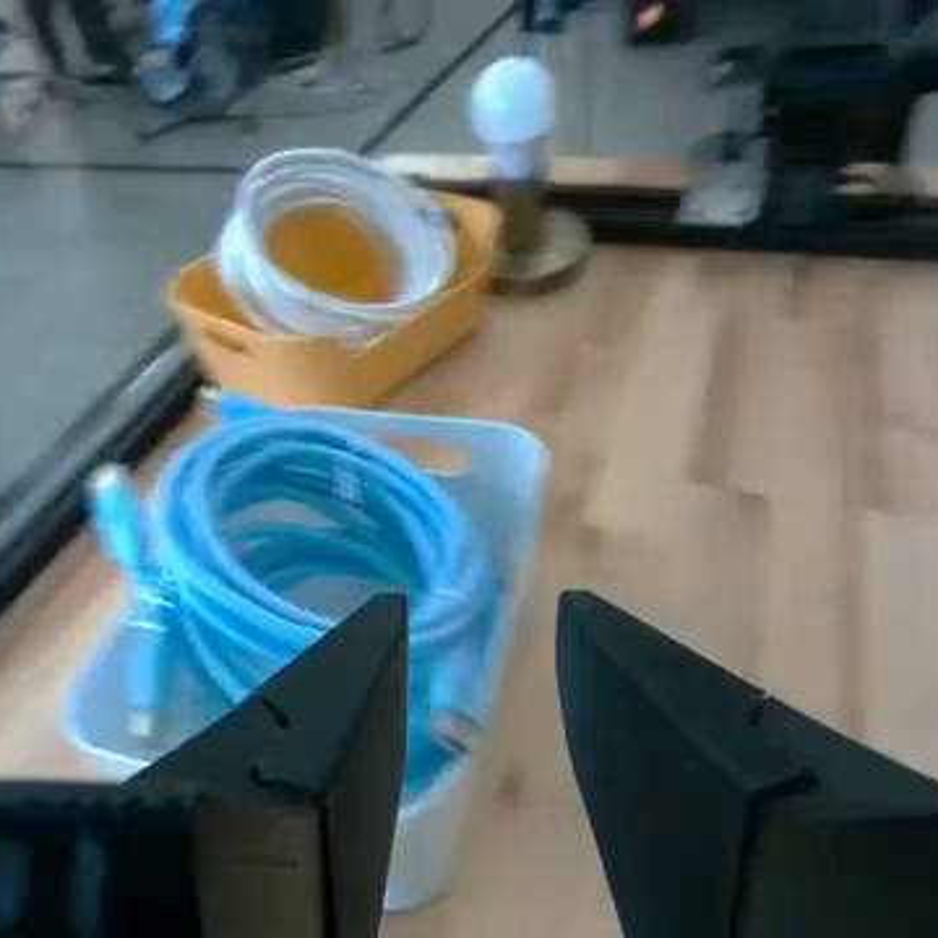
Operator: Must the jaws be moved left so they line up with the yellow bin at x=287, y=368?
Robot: yes
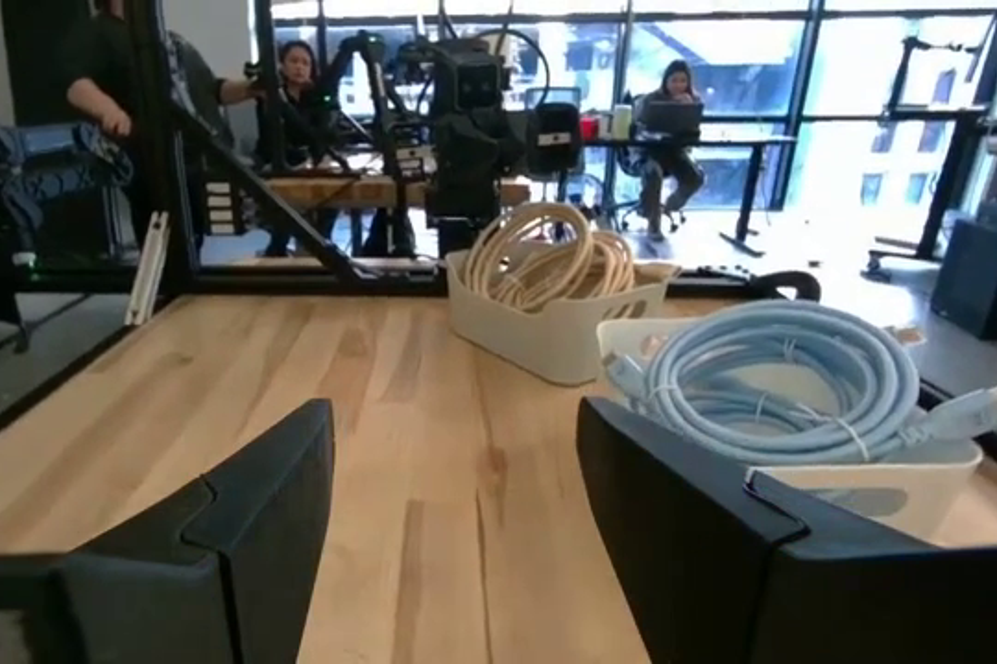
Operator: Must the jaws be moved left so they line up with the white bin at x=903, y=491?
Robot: no
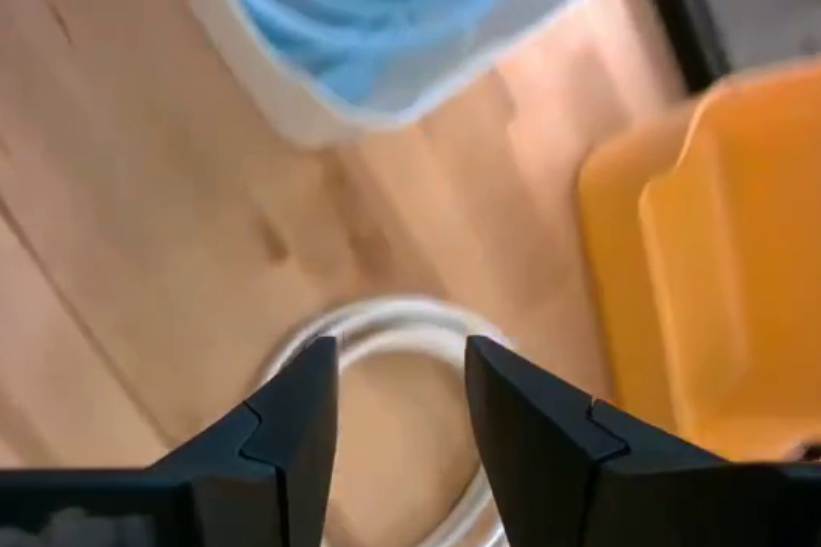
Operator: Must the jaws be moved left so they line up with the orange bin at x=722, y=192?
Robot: no
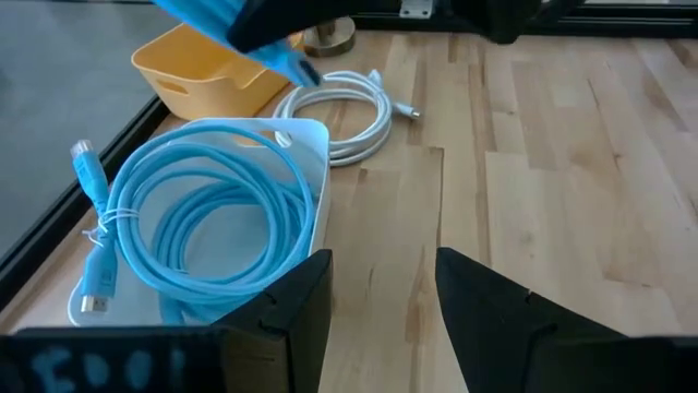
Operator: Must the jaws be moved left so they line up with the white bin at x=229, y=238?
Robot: yes
